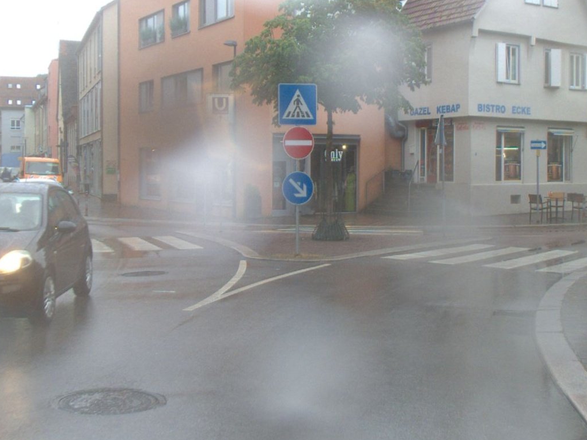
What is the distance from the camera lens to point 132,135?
4432 cm

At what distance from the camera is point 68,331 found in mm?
9798

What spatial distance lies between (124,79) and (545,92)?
67.3ft

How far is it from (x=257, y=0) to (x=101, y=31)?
72.9 feet

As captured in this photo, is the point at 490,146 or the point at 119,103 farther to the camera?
the point at 119,103

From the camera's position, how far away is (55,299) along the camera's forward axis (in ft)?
32.8

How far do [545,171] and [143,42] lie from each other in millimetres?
19101

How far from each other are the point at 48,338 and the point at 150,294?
9.52 ft

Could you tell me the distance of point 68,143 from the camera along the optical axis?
76555 mm

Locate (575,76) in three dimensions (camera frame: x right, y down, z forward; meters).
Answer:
(11.14, -5.40, 36.49)

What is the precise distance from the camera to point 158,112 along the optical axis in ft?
135

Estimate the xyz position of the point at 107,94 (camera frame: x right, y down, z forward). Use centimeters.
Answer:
(-999, -643, 4974)

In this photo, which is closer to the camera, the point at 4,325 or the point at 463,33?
the point at 4,325

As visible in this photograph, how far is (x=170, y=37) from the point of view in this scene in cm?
3964

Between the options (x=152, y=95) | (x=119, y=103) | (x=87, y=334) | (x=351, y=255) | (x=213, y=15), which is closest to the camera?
(x=87, y=334)

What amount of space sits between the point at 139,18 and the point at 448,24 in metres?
16.3

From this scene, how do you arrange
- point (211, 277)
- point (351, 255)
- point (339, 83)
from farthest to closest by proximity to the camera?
point (339, 83) → point (351, 255) → point (211, 277)

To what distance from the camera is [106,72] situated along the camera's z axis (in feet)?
163

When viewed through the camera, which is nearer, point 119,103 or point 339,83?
point 339,83

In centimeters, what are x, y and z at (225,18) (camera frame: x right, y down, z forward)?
(-256, -723, 3466)

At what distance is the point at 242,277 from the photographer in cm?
1429

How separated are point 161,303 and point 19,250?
2274 mm

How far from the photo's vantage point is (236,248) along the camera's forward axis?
19273 mm
